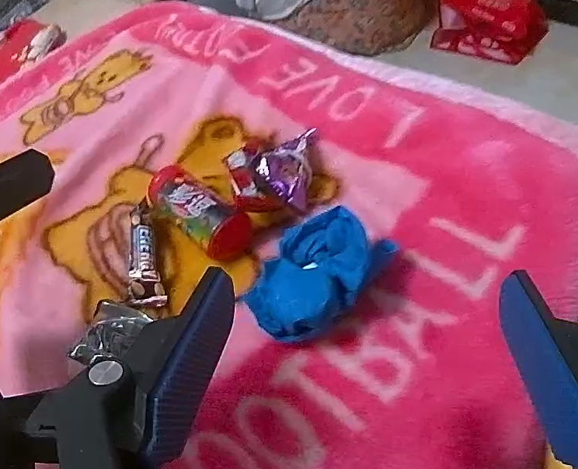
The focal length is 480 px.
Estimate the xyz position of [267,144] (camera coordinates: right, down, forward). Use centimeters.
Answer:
(-1.7, -6.8, 36.2)

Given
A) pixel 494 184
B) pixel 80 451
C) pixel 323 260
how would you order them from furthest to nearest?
pixel 494 184
pixel 323 260
pixel 80 451

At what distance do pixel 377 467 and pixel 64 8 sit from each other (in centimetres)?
164.7

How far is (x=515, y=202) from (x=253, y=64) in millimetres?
284

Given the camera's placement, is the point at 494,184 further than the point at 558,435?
Yes

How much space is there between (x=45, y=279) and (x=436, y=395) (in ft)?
0.889

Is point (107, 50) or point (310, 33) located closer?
point (107, 50)

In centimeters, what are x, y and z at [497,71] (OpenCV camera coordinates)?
(59.2, -46.0, 121.0)

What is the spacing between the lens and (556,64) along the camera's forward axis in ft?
3.779

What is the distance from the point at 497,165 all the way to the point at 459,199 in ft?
0.112

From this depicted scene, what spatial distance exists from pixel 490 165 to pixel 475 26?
1241 millimetres

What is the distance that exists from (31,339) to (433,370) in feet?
0.810

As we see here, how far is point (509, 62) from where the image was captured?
1217mm

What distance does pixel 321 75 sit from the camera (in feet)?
1.301

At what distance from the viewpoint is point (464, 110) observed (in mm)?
313

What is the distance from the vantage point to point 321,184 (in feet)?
1.048

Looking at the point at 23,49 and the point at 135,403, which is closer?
the point at 135,403

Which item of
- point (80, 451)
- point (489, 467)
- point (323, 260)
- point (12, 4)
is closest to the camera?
point (80, 451)

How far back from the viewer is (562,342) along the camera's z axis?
0.265ft

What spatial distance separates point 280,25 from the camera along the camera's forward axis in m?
1.417

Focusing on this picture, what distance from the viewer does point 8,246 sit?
338mm

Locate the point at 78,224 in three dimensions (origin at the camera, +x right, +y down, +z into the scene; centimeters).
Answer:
(-16.8, -0.2, 35.4)

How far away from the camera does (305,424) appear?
0.207m
